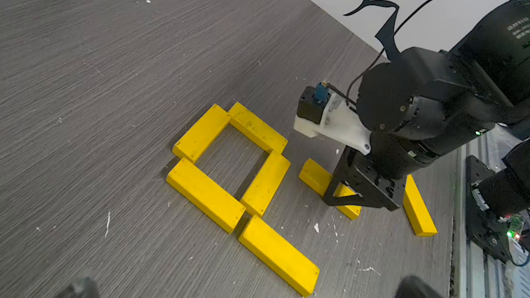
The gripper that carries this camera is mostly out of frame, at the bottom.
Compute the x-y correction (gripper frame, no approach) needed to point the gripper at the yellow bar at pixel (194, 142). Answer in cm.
left 5.4, down 10.2
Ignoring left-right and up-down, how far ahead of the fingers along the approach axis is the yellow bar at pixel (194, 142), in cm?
25.8
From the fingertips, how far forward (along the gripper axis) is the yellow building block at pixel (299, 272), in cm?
16.2
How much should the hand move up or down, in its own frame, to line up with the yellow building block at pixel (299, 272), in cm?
down 19.2
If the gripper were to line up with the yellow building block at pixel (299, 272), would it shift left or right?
right
